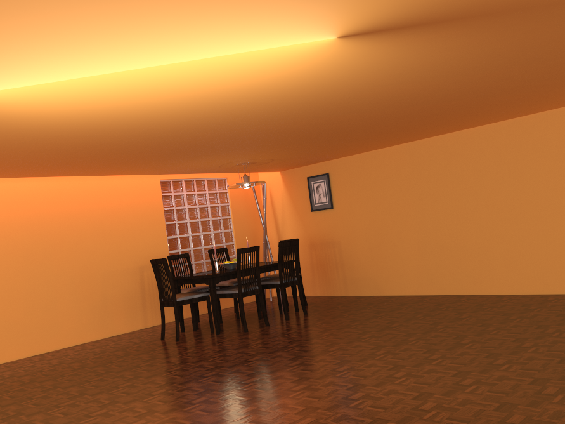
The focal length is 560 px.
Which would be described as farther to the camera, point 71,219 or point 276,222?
point 276,222

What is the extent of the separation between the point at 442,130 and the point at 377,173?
3.64 ft

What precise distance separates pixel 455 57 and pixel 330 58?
2.45 ft

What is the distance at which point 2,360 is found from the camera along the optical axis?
208 inches

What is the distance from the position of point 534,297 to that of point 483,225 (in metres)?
0.88

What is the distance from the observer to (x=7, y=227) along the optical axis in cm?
545

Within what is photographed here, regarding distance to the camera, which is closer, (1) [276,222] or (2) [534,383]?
(2) [534,383]

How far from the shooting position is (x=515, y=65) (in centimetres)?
334

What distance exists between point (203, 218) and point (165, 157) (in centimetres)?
217

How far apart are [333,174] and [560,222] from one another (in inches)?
106

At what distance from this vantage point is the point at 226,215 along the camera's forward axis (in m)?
7.52

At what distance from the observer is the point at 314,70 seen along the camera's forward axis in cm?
288

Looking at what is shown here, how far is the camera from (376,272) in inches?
265

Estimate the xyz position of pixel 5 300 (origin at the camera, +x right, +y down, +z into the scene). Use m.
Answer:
(-2.67, 0.85, 5.36)

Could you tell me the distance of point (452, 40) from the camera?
2695 mm

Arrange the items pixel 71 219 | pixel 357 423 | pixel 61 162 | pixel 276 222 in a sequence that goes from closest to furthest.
pixel 357 423
pixel 61 162
pixel 71 219
pixel 276 222

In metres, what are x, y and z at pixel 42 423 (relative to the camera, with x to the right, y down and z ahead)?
(-1.38, 1.21, 3.18)

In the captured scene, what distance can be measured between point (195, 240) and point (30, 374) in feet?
9.35

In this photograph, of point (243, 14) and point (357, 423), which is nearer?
point (243, 14)

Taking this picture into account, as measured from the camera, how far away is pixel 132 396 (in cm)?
353

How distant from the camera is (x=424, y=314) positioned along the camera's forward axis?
5134mm

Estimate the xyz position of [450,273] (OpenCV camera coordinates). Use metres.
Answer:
(1.80, 0.66, 6.07)

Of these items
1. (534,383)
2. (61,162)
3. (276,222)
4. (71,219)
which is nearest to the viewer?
(534,383)
